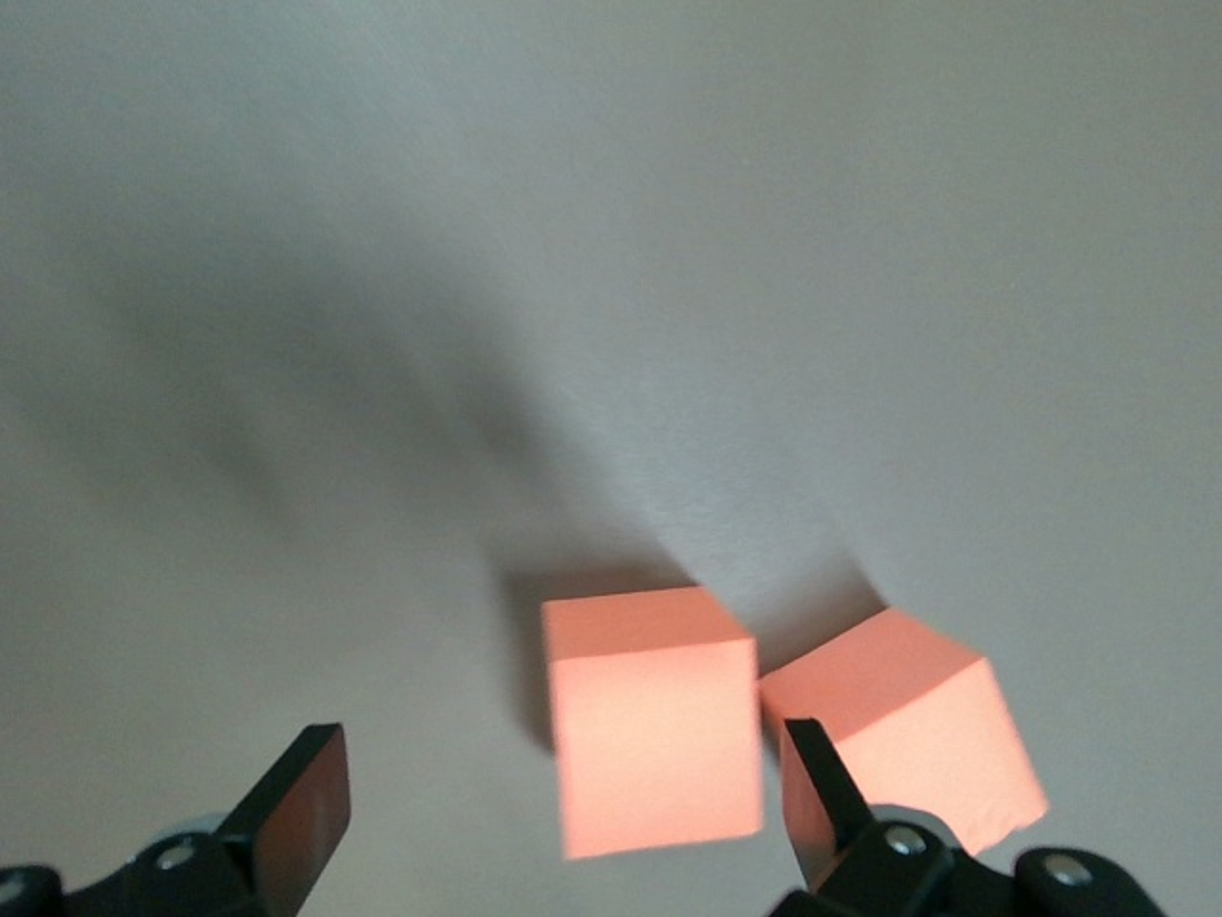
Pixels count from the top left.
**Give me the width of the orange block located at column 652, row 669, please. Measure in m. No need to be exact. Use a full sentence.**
Side to side, the width of the orange block located at column 652, row 669 is about 0.06 m.

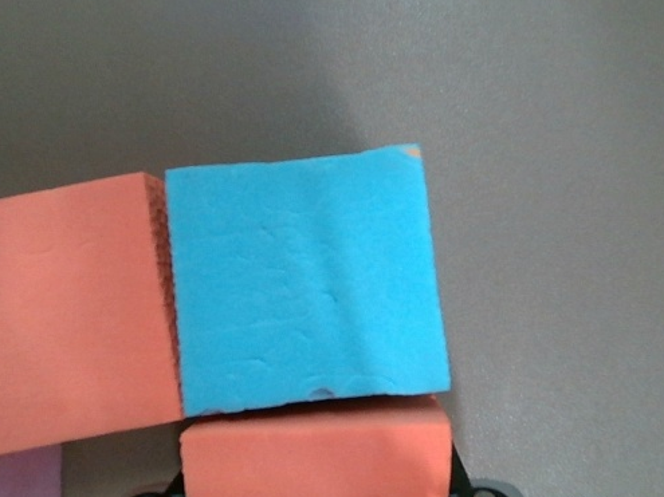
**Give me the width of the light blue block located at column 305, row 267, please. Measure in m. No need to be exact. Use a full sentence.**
Side to side, the width of the light blue block located at column 305, row 267 is about 0.06 m.

